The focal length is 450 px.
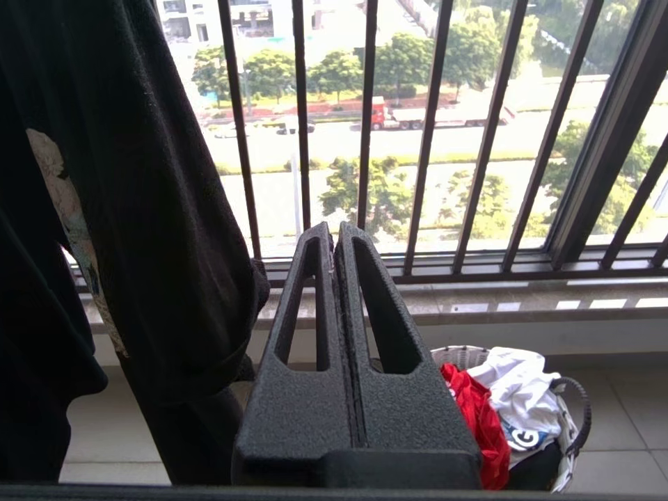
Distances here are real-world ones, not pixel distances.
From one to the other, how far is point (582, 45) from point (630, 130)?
0.779 ft

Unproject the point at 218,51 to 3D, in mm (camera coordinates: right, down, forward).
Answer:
(-215, -364, 812)

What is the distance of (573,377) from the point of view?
1321 millimetres

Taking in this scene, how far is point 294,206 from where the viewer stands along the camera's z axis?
1.069 m

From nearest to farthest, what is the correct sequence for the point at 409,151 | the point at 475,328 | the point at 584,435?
the point at 584,435, the point at 409,151, the point at 475,328

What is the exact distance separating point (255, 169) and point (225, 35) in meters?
0.287

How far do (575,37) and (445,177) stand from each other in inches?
13.38

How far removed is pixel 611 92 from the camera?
95.5cm

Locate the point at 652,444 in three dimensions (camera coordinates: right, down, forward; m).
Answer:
(0.785, 0.484, 1.195)

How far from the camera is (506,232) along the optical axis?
1179 mm

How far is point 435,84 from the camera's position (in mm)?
878

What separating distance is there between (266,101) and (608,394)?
117.7cm

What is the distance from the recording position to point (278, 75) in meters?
0.851

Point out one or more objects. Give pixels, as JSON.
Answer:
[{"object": "basket", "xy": [458, 354]}]

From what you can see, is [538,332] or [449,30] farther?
[538,332]

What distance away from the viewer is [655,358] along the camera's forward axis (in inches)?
51.83

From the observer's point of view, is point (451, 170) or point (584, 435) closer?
point (584, 435)

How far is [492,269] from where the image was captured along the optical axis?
1.191m
